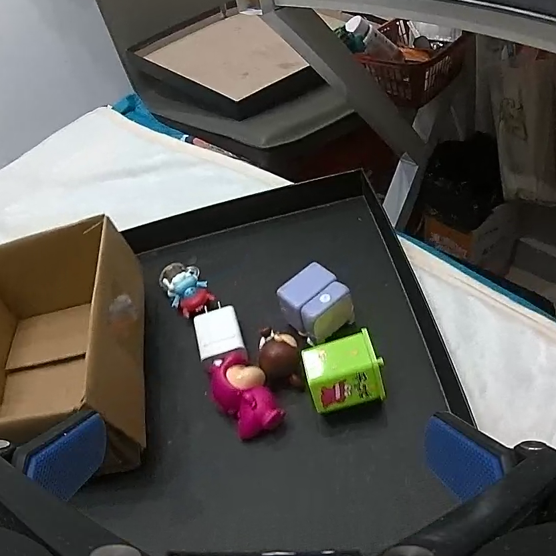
(1) Between the claim that the white charger is further left than the lilac cube at x=317, y=299 and the claim that the lilac cube at x=317, y=299 is further left than the white charger, which is correct, the second claim or the first claim?
Solution: the first claim
(2) For a vector drawn from the white charger to the lilac cube at x=317, y=299 in image coordinates, does its horizontal component point left or right?
Solution: right
